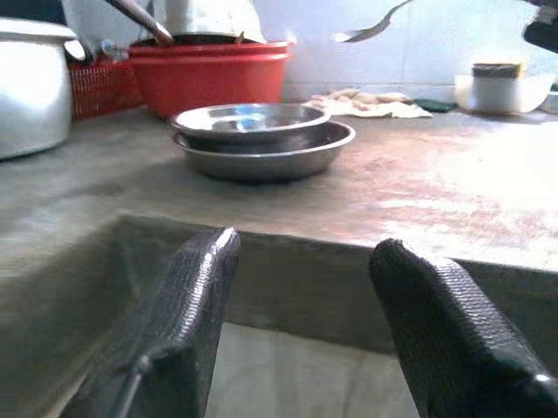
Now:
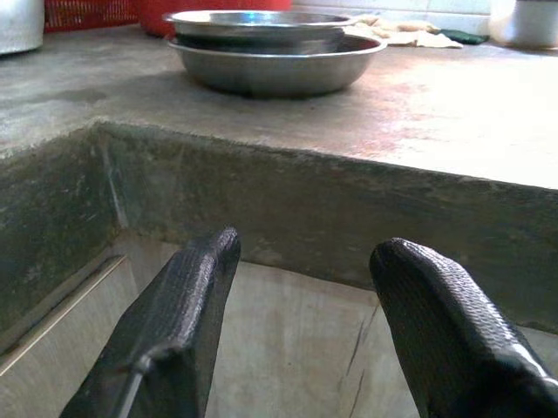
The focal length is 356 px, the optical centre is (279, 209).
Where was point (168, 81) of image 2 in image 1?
[175, 170]
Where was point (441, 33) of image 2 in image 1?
[414, 103]
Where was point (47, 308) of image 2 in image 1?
[74, 374]
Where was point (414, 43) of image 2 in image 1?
[390, 114]
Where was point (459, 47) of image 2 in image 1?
[430, 116]
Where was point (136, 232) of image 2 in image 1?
hidden
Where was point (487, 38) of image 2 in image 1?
[455, 106]
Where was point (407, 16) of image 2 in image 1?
[384, 88]
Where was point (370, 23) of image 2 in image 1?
[351, 96]
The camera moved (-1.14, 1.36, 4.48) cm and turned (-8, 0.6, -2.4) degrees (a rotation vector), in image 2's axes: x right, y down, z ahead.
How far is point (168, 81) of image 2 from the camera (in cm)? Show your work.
Match in image 1: (175, 170)
Lens distortion: small
Corrected for the turn = (175, 170) rotated by (8, -0.6, 2.4) degrees = (171, 114)
Parallax in y = 114 - 81 = 33 px
Pixels from centre = 114 - 209 = -95 px
Depth = (focal length × move down - pixels from centre × move ahead) / parallax = (356 × 1.36 - (-95) × 4.48) / 33 = (484.16 - (-425.6)) / 33 = 909.76 / 33 = 27.6 cm
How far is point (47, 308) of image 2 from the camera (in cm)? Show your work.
Match in image 1: (74, 374)
Lens distortion: small
Corrected for the turn = (74, 374) rotated by (8, -0.6, 2.4) degrees = (74, 310)
Parallax in x = 74 - 47 = 27 px
Pixels from centre = 74 - 279 = -205 px
Depth = (focal length × move right - pixels from centre × move ahead) / parallax = (356 × (-1.14) - (-205) × 4.48) / 27 = (-405.84 - (-918.4)) / 27 = 512.56 / 27 = 19.0 cm
